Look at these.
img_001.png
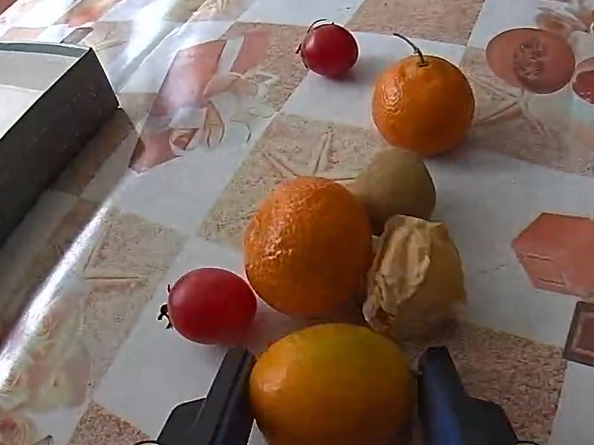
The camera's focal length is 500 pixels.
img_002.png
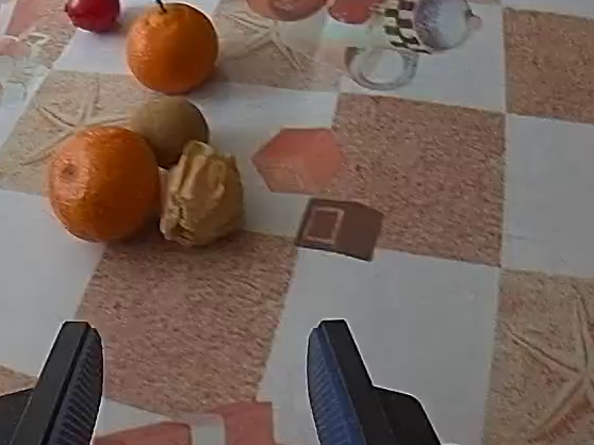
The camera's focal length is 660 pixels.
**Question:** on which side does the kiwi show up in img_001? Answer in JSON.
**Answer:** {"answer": "right"}

